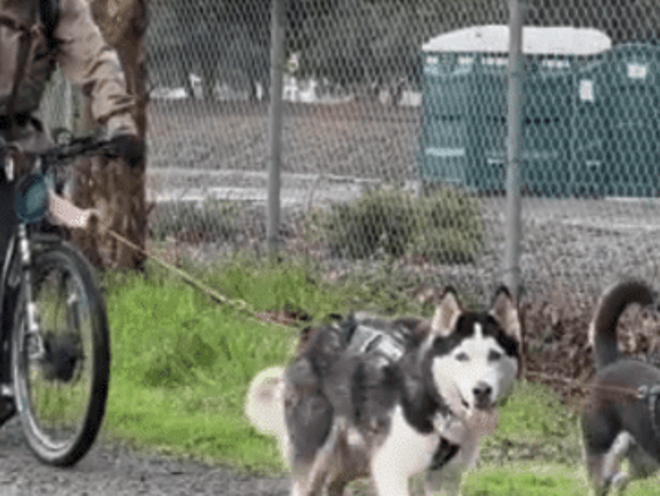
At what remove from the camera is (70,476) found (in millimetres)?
7316

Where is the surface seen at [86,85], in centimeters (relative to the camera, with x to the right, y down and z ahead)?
(-88, -59, 734)

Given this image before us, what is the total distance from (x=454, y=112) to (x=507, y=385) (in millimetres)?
7549

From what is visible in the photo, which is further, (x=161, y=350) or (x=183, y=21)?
(x=183, y=21)

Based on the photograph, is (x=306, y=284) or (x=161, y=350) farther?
(x=306, y=284)

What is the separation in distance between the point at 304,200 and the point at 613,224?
2.49 metres

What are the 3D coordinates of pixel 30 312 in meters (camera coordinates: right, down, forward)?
(-1.08, 0.23, 7.35)

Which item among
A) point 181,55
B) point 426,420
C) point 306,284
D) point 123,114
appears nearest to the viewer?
point 426,420

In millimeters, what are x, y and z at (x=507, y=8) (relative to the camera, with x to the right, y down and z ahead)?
(976, -1318, 11230)

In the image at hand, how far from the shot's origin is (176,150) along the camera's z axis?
14027mm

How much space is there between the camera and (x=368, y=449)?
15.7 ft

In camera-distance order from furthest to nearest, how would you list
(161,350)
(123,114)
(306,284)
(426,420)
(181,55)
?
(181,55)
(306,284)
(161,350)
(123,114)
(426,420)

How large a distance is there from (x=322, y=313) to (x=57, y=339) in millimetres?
3915

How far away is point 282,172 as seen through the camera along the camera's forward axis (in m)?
13.1

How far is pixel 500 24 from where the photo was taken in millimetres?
11746

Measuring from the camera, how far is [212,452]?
25.9 ft

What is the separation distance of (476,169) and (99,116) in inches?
187

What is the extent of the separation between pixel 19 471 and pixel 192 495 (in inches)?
30.1

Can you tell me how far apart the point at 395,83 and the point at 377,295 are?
136 centimetres

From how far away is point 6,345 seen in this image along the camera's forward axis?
298 inches

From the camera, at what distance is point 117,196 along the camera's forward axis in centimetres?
1230

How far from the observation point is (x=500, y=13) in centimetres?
1156
